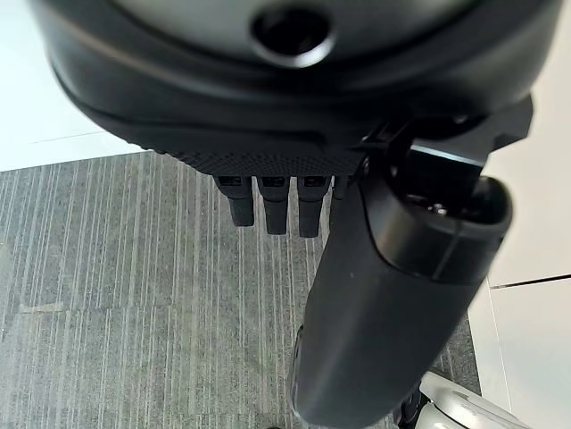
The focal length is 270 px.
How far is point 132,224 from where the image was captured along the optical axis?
0.653 m

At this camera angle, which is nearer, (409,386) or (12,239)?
(409,386)

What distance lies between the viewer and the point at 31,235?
0.676 metres

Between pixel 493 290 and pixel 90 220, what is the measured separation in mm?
868

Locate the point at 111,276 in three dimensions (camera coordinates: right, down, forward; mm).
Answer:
(-436, 117, 632)

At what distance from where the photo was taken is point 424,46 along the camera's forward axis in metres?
0.045

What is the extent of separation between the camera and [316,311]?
83 mm

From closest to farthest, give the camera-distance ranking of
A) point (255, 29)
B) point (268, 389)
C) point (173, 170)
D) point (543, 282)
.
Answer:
point (255, 29) < point (543, 282) < point (268, 389) < point (173, 170)

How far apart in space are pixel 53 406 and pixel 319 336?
0.824 metres

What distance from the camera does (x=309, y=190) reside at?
0.132m

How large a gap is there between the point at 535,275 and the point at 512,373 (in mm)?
168

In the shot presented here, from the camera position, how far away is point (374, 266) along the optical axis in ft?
0.199

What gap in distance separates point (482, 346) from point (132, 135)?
0.614 m

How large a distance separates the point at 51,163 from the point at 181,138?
3.029 ft

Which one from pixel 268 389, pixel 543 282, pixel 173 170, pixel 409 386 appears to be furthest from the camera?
pixel 173 170

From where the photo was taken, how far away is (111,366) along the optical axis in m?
0.590

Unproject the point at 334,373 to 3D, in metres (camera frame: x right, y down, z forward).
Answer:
(0.011, 0.044, 0.081)

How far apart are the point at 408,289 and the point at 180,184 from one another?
686 mm

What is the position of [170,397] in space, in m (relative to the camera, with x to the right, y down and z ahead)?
(-0.268, 0.358, 0.568)

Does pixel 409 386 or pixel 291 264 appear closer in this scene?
pixel 409 386

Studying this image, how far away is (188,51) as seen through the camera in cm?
4.7

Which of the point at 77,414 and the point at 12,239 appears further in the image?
the point at 12,239

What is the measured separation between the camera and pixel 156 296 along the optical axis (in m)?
0.612
